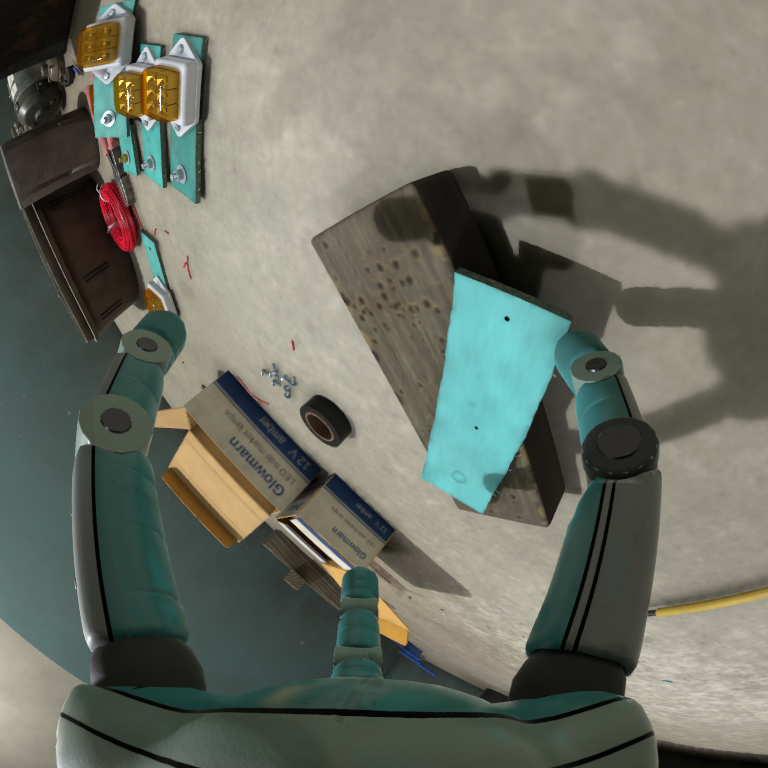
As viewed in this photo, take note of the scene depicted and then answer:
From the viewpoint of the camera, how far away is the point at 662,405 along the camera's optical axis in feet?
0.478

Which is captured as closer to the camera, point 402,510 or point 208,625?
point 402,510

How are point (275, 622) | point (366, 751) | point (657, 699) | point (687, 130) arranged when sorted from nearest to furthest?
1. point (366, 751)
2. point (687, 130)
3. point (657, 699)
4. point (275, 622)

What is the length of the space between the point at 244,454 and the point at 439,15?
19.07 inches

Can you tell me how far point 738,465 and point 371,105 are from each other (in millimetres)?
261

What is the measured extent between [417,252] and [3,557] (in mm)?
1596

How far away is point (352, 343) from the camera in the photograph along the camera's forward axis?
0.894 ft

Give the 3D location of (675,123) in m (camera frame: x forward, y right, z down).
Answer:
(0.076, 0.100, -0.090)

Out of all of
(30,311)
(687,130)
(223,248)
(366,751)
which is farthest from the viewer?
(30,311)

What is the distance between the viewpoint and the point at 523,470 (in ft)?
0.612

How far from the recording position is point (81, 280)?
437 mm

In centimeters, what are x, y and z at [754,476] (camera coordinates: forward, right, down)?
(12.2, 19.8, 4.9)

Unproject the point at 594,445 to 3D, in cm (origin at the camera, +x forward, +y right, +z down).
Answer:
(7.0, 4.5, 1.3)

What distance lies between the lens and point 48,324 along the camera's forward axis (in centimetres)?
88.6

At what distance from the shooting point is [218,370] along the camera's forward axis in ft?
1.731

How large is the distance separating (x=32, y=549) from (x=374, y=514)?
132.3cm

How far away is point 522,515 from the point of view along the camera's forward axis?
8.37 inches

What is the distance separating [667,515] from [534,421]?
0.120 m

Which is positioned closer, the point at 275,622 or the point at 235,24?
the point at 235,24

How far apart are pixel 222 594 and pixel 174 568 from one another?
24.6 cm

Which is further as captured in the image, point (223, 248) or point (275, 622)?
point (275, 622)

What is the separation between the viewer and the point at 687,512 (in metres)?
0.165

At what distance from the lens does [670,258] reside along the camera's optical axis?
0.355ft
